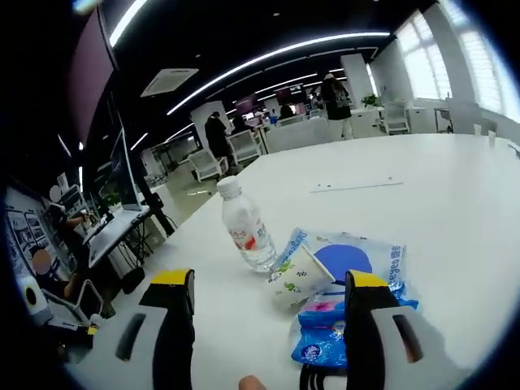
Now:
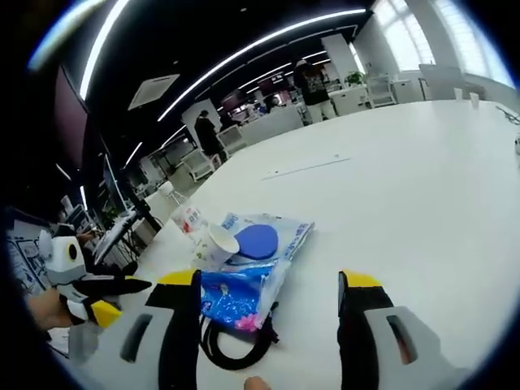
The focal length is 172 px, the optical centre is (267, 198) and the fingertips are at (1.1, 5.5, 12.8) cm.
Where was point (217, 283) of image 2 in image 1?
[328, 321]
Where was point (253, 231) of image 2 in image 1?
[336, 251]
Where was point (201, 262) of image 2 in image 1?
[290, 294]
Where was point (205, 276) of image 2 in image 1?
[308, 316]
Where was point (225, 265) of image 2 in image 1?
[317, 295]
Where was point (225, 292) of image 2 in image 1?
[340, 332]
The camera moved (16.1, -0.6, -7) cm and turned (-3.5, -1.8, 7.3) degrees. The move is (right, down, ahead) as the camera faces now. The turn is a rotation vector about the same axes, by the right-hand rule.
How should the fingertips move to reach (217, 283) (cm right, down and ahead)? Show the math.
Same point in image 1: (328, 321)
Lens distortion: too large to triangulate
Depth by eye ≈ 21.7 cm
Right of the camera ≈ -7.3 cm
Down from the camera ≈ 12.2 cm
From the fingertips = (right, down, depth) - fingertips = (-7.3, 12.2, 21.7) - (1.1, 5.5, 12.8) = (-8.4, 6.7, 8.9) cm
If I closed now, would that point be between the fingertips? no
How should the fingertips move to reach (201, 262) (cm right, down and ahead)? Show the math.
Same point in image 1: (290, 294)
Lens distortion: too large to triangulate
Depth by eye ≈ 25.7 cm
Right of the camera ≈ -11.2 cm
Down from the camera ≈ 10.9 cm
From the fingertips = (right, down, depth) - fingertips = (-11.2, 10.9, 25.7) - (1.1, 5.5, 12.8) = (-12.3, 5.4, 12.9) cm
If I closed now, would that point be between the fingertips? no
